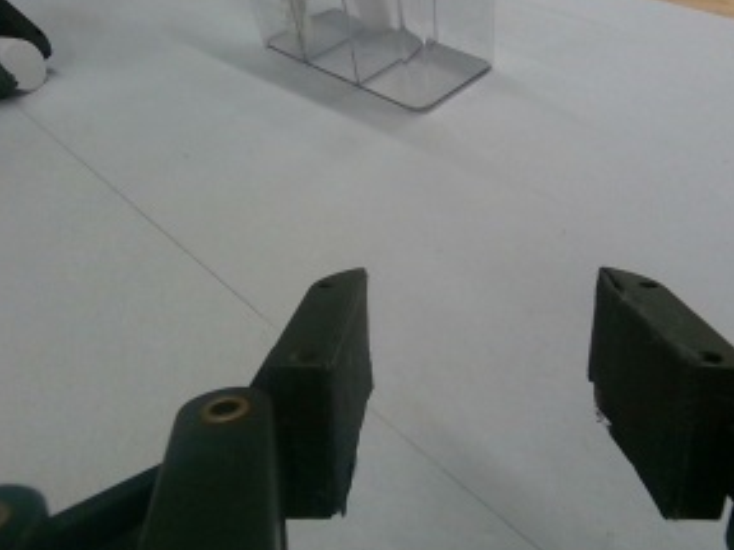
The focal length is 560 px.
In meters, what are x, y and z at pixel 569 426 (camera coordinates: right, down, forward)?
(0.057, 0.043, 0.149)

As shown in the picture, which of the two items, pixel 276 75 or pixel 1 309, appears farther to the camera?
pixel 276 75

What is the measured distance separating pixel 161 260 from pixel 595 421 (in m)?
0.163

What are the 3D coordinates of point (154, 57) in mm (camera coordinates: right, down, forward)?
(-121, -126, 336)

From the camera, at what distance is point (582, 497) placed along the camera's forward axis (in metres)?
0.136

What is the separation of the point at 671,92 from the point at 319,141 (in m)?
0.167

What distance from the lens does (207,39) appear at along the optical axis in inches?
13.54

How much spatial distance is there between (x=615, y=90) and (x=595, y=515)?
0.204 m

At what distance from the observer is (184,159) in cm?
26.2

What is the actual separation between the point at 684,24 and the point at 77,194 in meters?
0.319

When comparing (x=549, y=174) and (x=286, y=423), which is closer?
(x=286, y=423)

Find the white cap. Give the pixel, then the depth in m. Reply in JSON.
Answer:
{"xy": [24, 64], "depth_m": 0.314}

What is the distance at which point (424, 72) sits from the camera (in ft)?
0.824

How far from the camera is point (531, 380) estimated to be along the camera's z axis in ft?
0.526

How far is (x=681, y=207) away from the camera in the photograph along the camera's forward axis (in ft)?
0.651

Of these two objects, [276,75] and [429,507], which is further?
[276,75]

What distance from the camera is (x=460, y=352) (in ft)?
0.561

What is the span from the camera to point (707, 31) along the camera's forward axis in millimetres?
280
